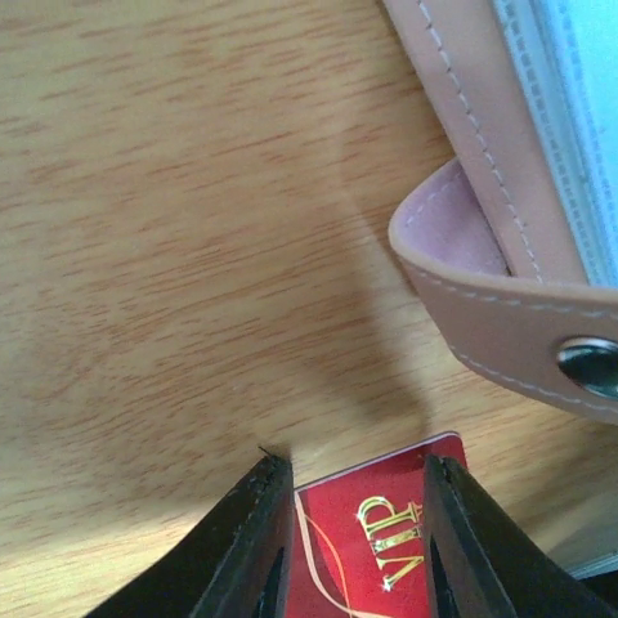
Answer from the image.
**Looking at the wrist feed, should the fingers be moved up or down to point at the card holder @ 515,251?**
up

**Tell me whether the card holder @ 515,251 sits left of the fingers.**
no

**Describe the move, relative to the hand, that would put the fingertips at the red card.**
left 0 mm, down 26 mm, forward 3 mm

